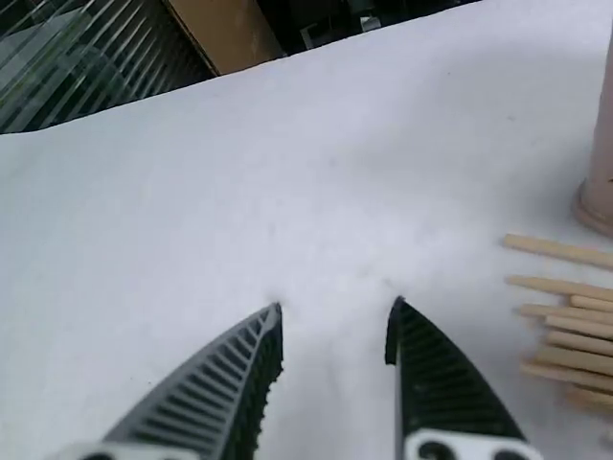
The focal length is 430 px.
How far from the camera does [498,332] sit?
180 millimetres

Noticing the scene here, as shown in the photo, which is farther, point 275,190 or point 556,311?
point 275,190

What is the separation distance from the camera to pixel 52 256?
345 mm

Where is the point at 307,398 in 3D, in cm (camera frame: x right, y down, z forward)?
(0.1, 7.5, 19.5)

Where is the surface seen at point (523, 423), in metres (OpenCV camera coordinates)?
(0.079, 0.070, 0.157)

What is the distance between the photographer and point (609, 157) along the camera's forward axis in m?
0.166

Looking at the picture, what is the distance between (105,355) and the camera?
259 millimetres

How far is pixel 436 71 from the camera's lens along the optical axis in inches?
11.82

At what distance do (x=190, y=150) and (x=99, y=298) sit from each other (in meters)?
0.137

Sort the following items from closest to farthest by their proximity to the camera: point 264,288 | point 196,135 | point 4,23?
point 264,288
point 196,135
point 4,23

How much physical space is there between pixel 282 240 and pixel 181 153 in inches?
6.03

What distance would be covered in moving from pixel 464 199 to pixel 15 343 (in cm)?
30.6

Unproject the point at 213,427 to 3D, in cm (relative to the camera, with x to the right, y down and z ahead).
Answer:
(-1.8, 3.8, 8.5)

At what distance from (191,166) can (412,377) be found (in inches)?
11.25

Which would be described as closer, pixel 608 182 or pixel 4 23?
pixel 608 182

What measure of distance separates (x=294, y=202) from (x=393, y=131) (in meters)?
0.079

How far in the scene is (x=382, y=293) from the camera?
21.2 centimetres

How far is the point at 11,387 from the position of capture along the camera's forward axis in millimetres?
274

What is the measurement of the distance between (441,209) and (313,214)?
75 mm

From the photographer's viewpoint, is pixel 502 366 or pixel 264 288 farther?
pixel 264 288

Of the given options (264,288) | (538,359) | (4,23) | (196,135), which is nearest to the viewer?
(538,359)

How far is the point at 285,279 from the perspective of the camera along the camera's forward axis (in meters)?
0.241

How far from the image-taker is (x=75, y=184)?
0.405 meters
